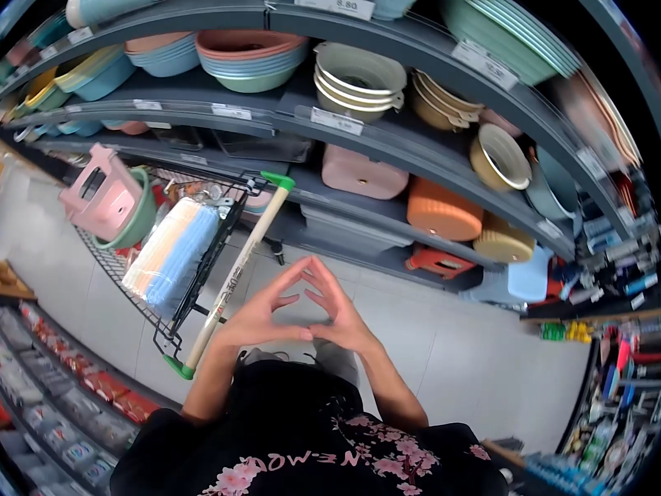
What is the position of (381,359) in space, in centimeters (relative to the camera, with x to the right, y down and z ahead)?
(8.3, 17.6, 37.1)

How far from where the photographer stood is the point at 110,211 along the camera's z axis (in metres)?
0.68

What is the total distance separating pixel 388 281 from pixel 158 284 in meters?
1.24

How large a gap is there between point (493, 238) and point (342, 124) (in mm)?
665

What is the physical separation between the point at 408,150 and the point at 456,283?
3.613ft

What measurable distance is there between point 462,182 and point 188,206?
2.395ft

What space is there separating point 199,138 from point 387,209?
0.72 metres

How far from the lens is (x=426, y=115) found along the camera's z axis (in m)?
0.50

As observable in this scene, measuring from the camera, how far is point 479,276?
1198 mm

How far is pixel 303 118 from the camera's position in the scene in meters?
0.48

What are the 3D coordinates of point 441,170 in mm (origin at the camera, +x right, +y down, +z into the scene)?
(248, -171, 512)

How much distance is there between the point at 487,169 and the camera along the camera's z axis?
1.608 feet

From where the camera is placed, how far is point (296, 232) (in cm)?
135.4

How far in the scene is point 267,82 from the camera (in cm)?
49.9

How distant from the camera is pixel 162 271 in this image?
1.786 ft

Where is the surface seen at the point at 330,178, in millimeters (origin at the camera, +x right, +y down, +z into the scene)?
(1, -224, 801)

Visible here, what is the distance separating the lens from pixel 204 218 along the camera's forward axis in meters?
0.66

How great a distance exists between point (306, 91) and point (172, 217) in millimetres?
489
